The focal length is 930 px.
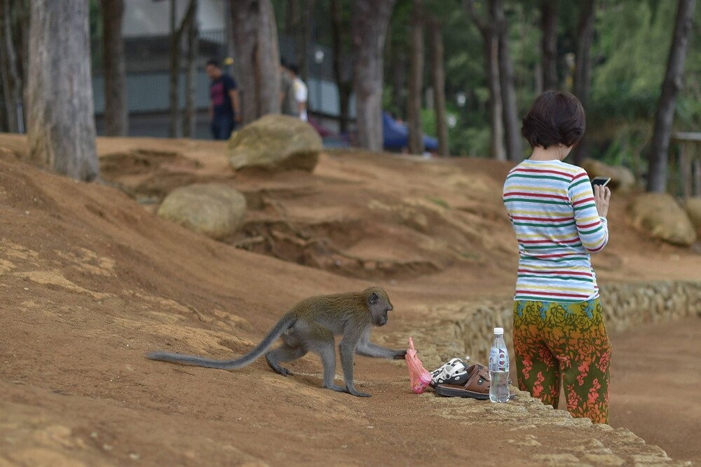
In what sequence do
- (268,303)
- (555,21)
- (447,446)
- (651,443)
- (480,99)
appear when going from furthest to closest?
(480,99) > (555,21) > (268,303) > (651,443) > (447,446)

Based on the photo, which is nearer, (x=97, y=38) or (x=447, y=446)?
(x=447, y=446)

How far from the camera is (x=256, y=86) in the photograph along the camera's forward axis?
1903 centimetres

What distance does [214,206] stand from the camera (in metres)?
12.7

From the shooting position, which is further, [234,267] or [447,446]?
[234,267]

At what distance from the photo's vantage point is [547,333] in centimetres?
466

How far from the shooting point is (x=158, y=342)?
5.54 meters

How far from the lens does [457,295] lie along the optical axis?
11.5 meters

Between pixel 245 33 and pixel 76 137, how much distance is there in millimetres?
8016

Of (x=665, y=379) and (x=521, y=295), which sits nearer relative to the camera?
(x=521, y=295)

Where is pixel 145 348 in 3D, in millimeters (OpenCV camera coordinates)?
(-1157, 651, 5258)

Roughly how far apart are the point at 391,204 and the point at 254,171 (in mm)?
2410

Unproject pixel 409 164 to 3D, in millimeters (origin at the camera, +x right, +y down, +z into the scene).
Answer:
(1309, -1526, 20594)

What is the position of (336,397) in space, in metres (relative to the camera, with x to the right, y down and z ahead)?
(-0.08, 0.93, 5.30)

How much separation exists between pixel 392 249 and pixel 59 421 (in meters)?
11.2

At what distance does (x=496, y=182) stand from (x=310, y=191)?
681 centimetres

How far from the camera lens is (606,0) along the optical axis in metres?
36.0

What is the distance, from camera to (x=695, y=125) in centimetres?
2561

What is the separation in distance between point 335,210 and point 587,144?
1667 centimetres

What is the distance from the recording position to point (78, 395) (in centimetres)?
417

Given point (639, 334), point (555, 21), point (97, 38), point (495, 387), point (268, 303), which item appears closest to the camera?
point (495, 387)

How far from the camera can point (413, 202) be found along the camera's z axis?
16.5m

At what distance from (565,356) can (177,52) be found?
23343mm
